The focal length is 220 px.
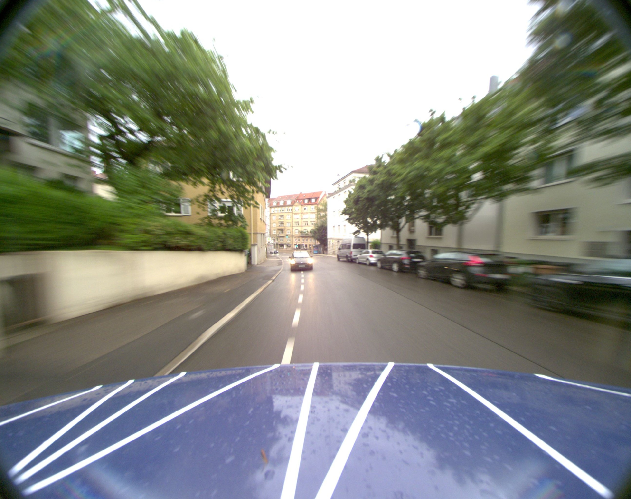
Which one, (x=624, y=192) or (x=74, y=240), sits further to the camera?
(x=624, y=192)

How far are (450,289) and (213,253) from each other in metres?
10.6

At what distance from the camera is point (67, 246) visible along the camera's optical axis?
609 centimetres

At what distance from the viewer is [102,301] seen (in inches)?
202

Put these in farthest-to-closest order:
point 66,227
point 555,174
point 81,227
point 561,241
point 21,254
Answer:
1. point 555,174
2. point 561,241
3. point 81,227
4. point 66,227
5. point 21,254

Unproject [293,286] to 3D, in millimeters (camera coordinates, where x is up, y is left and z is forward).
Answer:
(-1694, 1030, 10231)

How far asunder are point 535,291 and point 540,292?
108mm

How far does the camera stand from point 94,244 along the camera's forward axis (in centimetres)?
649

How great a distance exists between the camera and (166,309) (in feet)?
19.2

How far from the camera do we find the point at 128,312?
550cm

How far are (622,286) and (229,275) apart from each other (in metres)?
13.5

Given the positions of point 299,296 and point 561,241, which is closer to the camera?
point 299,296

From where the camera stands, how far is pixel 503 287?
24.7 feet

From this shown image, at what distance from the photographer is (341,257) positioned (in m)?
27.3

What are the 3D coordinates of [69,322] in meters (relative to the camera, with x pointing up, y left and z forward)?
(-1.47, 4.95, 4.48)

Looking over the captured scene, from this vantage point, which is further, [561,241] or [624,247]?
[561,241]

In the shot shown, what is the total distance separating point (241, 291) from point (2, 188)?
5954 mm

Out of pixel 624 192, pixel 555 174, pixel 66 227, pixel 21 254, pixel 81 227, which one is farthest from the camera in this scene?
pixel 555 174

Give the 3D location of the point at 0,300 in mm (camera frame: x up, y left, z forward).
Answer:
(-847, 5234, 3711)

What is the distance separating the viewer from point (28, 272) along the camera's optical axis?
501 centimetres

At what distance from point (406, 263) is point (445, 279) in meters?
3.98

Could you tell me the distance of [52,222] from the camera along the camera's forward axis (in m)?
5.37

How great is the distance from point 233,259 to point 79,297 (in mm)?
8352
